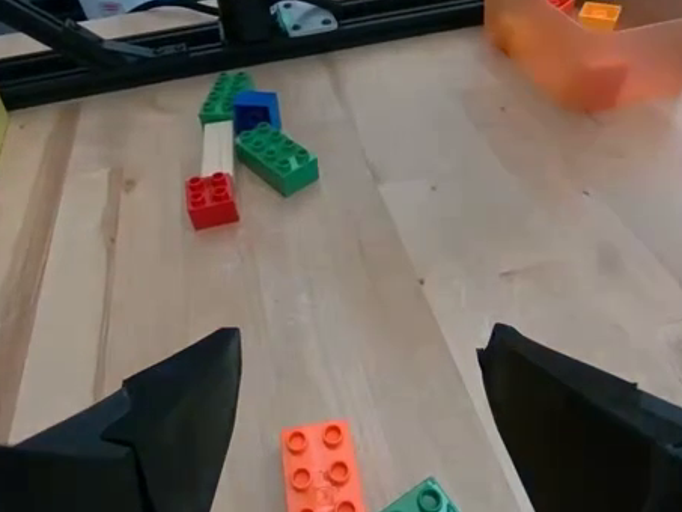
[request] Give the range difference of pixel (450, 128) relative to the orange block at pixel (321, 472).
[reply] 18.9 cm
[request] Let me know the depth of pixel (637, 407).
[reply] 7.0 cm
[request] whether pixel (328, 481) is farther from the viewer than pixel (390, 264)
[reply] no
